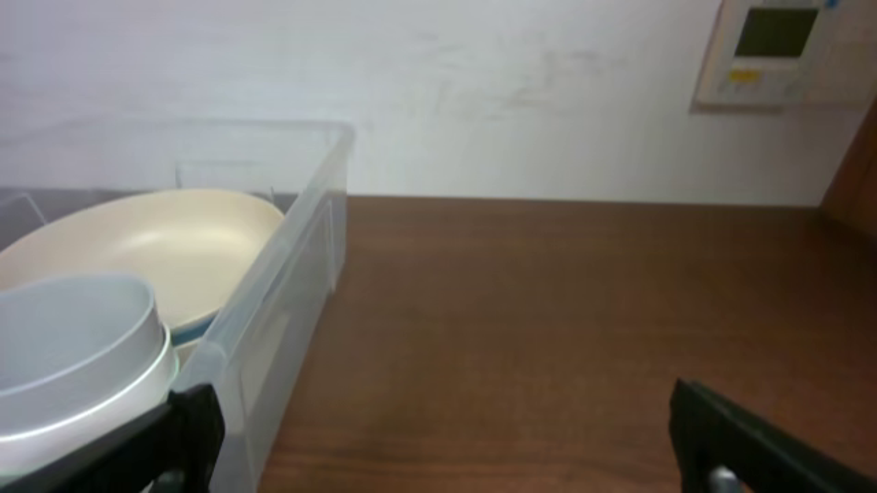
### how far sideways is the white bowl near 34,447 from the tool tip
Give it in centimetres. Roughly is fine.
left 14 centimetres

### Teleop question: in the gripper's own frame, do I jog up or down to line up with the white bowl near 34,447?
down

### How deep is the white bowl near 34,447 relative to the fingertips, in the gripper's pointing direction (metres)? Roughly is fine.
0.04 metres

